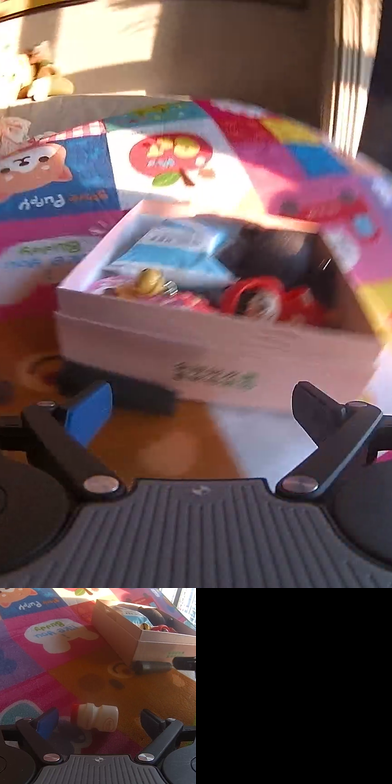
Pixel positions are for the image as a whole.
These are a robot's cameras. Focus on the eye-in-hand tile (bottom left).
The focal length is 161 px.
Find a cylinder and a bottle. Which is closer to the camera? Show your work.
Cylinder: pixel (152, 667), depth ≈ 24.4 cm
Bottle: pixel (96, 717), depth ≈ 14.1 cm
Depths: 14.1 < 24.4
Closer: bottle
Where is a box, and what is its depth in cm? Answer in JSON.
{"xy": [169, 642], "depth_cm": 25.2}
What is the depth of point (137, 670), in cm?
24.4
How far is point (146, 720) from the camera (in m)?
0.130
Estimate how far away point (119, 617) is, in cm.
26.6
